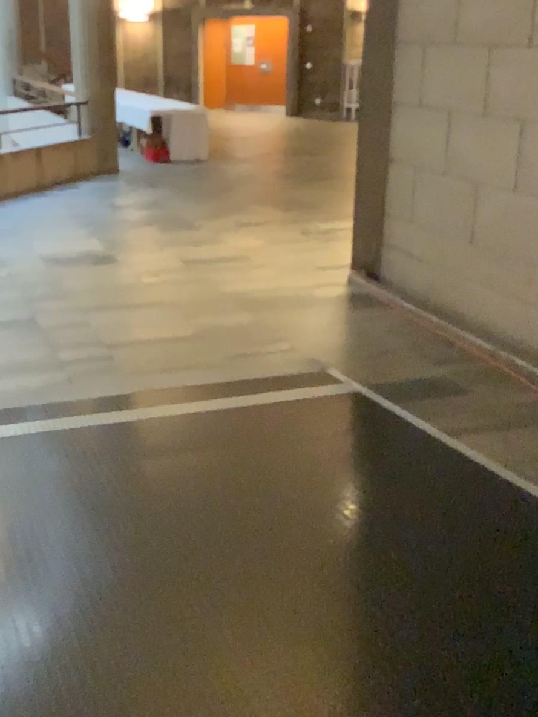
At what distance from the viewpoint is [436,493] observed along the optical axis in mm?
3614

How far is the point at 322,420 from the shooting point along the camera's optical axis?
14.3ft

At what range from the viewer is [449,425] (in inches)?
177

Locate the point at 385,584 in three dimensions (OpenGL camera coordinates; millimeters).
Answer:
(357, -692, -2919)

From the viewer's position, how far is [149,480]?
3702 mm

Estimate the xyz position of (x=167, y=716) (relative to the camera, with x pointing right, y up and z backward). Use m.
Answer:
(-0.24, -0.87, -2.29)

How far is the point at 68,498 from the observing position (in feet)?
11.6

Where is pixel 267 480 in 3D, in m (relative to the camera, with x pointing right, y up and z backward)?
(-0.01, -0.47, -3.70)

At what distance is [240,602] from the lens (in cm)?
281

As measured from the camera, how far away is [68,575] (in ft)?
9.69

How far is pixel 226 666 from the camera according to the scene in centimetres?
249

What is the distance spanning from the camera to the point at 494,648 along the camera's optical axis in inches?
102
